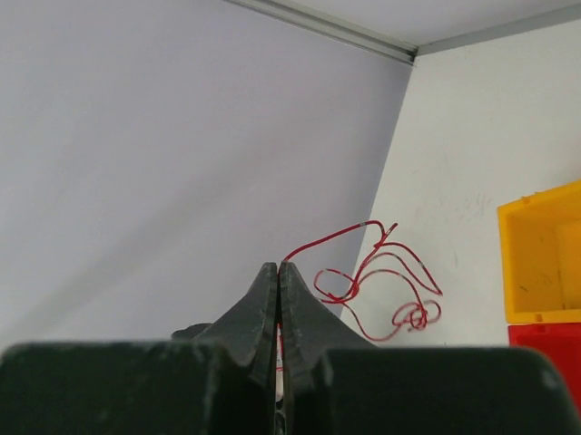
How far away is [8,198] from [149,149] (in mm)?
252

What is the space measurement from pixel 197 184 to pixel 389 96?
1.394 feet

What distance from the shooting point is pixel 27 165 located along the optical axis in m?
0.661

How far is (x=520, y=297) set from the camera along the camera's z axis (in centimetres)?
37.6

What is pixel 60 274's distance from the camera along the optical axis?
0.719 meters

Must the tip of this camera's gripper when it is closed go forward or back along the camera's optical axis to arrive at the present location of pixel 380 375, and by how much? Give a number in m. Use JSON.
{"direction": "back", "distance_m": 0.118}

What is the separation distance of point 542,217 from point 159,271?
0.643 meters

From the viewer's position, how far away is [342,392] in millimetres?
31

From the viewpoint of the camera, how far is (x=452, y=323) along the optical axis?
0.542 m

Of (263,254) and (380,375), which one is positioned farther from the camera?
(263,254)

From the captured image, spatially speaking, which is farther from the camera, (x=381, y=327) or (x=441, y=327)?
(x=381, y=327)

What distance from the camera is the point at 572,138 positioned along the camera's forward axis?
429 mm

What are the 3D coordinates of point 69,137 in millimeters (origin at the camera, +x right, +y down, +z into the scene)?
(-382, -139, 668)

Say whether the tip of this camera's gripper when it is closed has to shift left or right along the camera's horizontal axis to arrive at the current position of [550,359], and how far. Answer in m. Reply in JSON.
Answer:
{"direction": "right", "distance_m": 0.251}

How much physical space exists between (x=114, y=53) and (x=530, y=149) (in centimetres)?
64.5

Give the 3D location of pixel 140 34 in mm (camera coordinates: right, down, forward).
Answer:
(-255, -310, 659)

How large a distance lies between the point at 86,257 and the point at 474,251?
660mm

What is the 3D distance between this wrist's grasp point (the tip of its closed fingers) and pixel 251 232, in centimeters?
65.4

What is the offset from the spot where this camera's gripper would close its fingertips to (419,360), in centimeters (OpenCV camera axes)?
(1.5, -0.7, -11.7)

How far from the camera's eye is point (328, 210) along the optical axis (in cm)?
83.0

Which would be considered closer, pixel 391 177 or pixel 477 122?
pixel 477 122

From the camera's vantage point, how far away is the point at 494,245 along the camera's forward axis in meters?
0.501

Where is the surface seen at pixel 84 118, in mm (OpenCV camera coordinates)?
(-355, -171, 667)

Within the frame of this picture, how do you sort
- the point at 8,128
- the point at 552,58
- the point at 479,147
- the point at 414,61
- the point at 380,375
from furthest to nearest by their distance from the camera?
the point at 414,61 > the point at 8,128 > the point at 479,147 > the point at 552,58 > the point at 380,375

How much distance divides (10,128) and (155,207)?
0.267 m

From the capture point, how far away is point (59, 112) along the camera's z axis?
2.147 ft

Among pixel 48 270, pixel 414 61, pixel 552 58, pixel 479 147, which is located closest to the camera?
pixel 552 58
